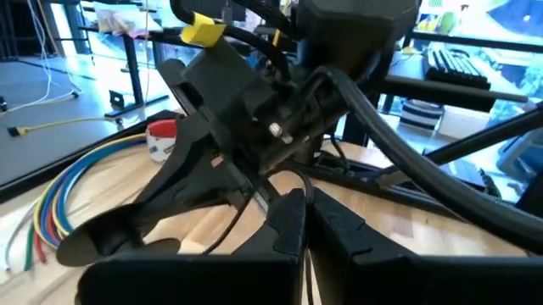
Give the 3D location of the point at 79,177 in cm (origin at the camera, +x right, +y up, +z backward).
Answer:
(-33.6, -3.8, -47.0)

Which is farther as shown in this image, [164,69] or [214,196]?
[164,69]

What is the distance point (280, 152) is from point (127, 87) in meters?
3.693

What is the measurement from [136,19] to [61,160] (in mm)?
2001

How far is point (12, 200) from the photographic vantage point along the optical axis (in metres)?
0.409

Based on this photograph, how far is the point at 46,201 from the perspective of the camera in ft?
1.304

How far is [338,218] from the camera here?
7.5cm

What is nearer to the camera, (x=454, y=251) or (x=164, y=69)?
(x=164, y=69)

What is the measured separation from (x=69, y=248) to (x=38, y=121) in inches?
120.45

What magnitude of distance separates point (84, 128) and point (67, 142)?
0.284m

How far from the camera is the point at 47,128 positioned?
2377 millimetres

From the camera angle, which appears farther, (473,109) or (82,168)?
(473,109)

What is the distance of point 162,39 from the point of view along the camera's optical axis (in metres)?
1.993

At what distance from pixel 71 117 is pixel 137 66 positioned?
0.794 meters

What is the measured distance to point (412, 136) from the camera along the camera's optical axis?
2659 millimetres

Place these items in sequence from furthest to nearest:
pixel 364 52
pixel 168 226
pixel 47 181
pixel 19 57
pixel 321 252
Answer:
pixel 19 57, pixel 47 181, pixel 168 226, pixel 364 52, pixel 321 252

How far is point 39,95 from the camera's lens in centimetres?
295.4

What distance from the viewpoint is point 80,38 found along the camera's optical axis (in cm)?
408.7

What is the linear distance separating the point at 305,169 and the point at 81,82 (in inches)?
155.05

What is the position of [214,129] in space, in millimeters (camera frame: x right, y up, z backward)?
(-42, 18, -193)

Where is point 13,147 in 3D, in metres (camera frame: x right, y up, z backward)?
(-1.974, 0.057, -2.065)

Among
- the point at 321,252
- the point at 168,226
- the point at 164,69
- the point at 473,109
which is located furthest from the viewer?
the point at 473,109

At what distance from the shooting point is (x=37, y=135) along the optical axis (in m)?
2.245
